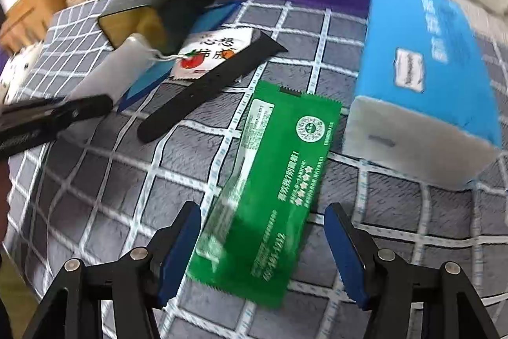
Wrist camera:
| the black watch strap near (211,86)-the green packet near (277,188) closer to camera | green packet |
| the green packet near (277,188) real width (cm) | 4.9 |
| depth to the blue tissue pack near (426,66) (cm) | 9.6 |
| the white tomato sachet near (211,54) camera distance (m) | 0.193 |
